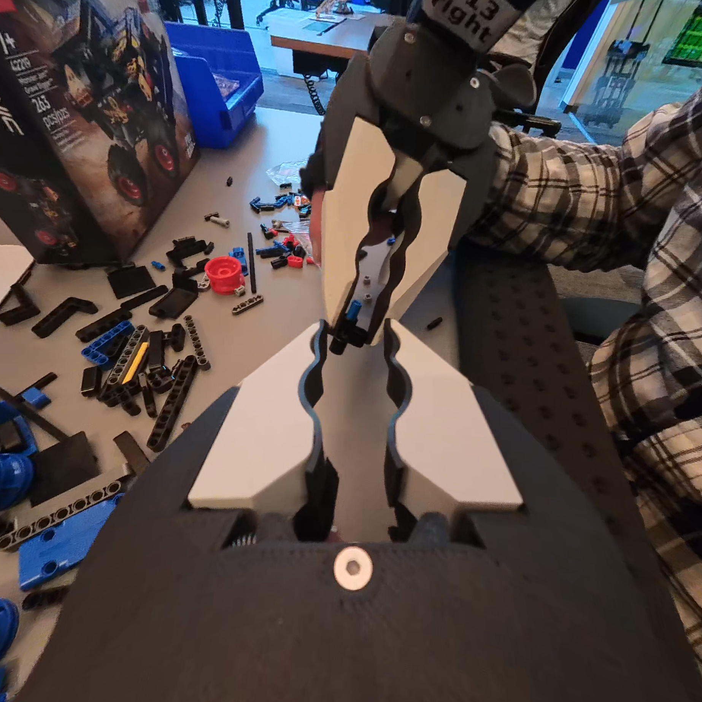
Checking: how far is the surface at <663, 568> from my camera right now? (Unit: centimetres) It's about 18.0 cm away.
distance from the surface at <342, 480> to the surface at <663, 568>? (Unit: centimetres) Just about 20.2 cm.
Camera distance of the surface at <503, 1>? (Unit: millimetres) The surface at <503, 1> sits about 132 mm away.
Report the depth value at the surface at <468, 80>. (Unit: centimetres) Its depth is about 16.4 cm.
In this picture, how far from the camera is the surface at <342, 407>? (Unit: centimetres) 22.2 cm, roughly.
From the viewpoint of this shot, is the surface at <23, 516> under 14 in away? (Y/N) Y
